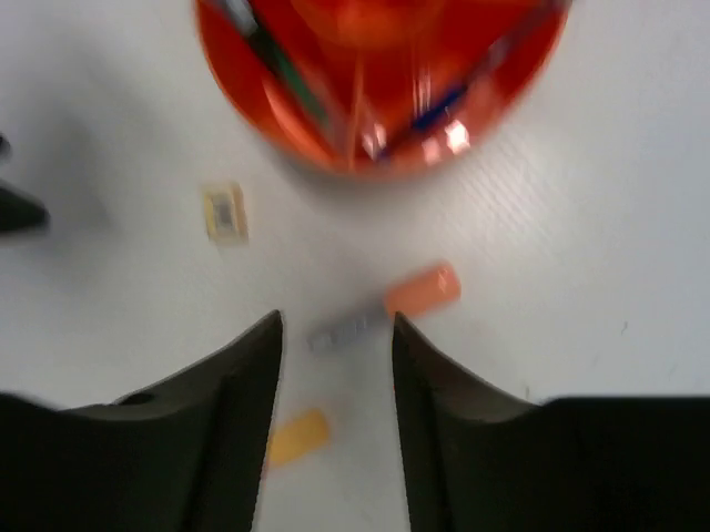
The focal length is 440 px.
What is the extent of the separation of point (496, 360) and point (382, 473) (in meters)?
0.110

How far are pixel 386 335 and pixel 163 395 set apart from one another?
21.1 cm

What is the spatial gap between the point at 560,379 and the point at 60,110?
15.06 inches

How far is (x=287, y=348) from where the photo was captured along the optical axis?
11.62 inches

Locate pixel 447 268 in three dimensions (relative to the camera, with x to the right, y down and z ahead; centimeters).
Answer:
(5.9, -0.2, 27.6)

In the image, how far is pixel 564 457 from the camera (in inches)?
1.25

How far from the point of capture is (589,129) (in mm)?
257

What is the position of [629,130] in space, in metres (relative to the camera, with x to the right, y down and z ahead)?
(0.162, -0.084, 0.254)

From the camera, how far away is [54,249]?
12.26 inches

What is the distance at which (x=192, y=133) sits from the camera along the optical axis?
288mm

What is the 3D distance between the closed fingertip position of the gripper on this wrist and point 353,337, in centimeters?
13.0

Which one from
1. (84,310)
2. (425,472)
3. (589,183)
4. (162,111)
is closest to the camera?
(425,472)

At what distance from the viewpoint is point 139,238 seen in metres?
0.302

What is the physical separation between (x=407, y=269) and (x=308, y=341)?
0.081m

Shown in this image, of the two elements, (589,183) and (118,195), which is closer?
(589,183)

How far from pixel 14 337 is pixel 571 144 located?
41.2cm

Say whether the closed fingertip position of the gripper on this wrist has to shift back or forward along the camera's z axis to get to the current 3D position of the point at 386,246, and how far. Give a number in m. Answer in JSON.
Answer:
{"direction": "forward", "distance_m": 0.130}

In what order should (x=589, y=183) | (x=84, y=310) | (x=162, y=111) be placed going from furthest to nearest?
(x=84, y=310), (x=162, y=111), (x=589, y=183)

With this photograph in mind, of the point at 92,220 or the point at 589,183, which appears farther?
the point at 92,220

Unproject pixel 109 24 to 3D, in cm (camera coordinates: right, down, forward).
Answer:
(-16.5, -16.6, 28.8)

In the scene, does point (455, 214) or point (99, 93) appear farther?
point (99, 93)

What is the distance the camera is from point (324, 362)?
0.293 meters

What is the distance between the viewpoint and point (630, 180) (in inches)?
10.13

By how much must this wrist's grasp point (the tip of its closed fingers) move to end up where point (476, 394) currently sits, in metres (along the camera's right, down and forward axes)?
(0.029, 0.006, -0.069)

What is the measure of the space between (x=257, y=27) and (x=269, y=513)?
1.018ft

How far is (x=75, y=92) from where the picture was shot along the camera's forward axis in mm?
296

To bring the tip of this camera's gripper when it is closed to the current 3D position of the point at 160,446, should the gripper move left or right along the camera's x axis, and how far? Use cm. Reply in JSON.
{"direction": "left", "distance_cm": 1.8}
